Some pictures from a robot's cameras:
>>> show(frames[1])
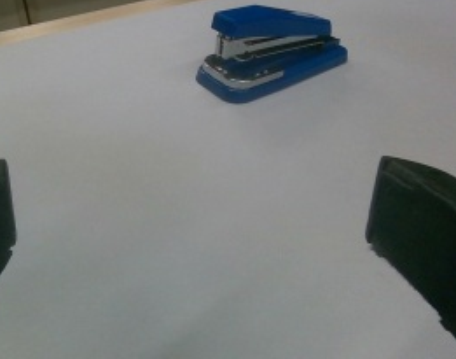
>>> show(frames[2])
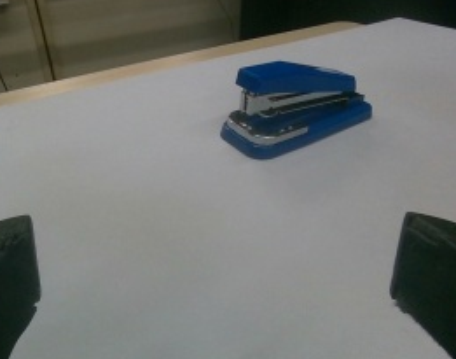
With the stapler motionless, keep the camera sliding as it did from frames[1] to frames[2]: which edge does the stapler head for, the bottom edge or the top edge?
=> the bottom edge
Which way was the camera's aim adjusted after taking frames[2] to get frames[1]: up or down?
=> down
